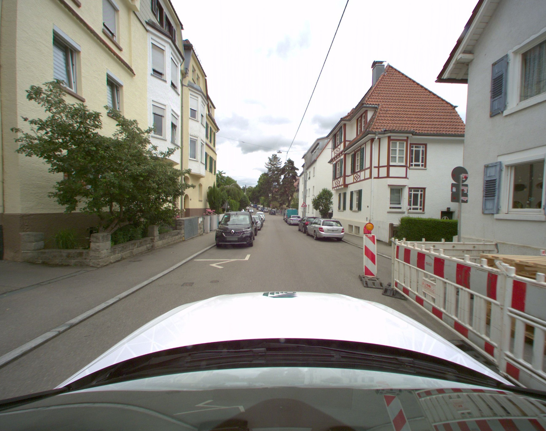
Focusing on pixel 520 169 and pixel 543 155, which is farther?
pixel 520 169

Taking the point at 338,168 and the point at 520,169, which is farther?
the point at 338,168

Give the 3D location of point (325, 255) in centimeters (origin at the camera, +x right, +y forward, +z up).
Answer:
(192, 803, -160)

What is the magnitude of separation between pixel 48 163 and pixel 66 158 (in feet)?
4.87

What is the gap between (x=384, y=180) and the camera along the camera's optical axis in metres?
13.6

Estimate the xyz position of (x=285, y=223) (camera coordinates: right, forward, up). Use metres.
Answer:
(1.39, 33.95, -1.47)

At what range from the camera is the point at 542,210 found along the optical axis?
5.02m

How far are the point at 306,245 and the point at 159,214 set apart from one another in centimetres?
714

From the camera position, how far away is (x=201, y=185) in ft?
64.6

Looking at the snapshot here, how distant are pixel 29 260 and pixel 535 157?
44.2 feet

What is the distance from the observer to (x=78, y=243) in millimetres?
6086

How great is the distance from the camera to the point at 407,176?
13483 mm

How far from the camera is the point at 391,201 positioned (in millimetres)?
13900

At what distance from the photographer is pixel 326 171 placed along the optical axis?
29057mm

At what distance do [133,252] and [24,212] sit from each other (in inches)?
108

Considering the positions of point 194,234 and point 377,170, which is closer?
point 194,234

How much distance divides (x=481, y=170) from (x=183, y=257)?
10.3m

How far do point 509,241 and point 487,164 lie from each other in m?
2.33

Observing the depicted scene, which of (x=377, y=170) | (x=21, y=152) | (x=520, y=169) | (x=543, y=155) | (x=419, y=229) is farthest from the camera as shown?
(x=377, y=170)

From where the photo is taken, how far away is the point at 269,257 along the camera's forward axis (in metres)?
7.52

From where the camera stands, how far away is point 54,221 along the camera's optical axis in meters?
6.23

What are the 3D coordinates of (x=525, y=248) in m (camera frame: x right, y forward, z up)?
(6.44, 5.28, -0.86)

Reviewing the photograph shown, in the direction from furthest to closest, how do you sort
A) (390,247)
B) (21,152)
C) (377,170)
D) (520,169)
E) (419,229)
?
(377,170)
(419,229)
(520,169)
(21,152)
(390,247)
